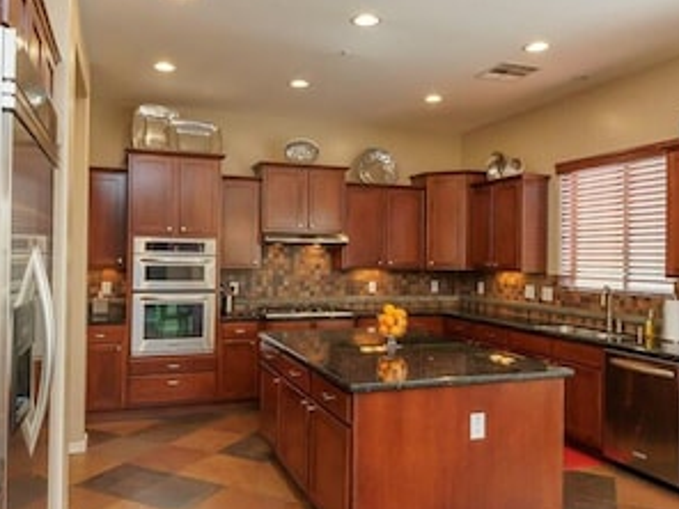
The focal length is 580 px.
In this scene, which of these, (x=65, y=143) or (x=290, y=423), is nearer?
(x=65, y=143)

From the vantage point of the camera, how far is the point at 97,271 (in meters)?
5.52

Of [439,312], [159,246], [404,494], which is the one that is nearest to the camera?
[404,494]

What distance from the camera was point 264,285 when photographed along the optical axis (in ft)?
20.5

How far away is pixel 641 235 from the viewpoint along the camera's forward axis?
463 centimetres

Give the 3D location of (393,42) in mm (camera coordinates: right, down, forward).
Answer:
(372, -1499, 4124)

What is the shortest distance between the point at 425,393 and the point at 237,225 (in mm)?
3503

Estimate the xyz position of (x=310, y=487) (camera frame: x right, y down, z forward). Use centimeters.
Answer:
(-16, 128, 318)

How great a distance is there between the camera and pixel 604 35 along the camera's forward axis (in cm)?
394

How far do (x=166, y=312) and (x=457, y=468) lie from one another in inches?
128

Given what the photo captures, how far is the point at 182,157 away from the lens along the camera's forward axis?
5.27m

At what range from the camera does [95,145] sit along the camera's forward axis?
5702 millimetres

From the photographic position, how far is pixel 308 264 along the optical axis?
646 cm

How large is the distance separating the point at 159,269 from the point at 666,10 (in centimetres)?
424

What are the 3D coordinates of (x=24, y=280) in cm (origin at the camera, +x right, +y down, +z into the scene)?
(-98, 8, 177)

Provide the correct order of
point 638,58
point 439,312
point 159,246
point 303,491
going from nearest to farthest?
point 303,491 < point 638,58 < point 159,246 < point 439,312

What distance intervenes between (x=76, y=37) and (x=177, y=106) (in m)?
2.77

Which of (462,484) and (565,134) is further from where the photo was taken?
(565,134)

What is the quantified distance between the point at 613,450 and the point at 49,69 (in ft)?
13.6

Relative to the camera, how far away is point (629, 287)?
15.6 ft

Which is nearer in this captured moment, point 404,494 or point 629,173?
point 404,494

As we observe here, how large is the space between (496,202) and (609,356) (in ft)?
7.55

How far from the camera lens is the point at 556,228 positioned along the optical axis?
5.60 meters
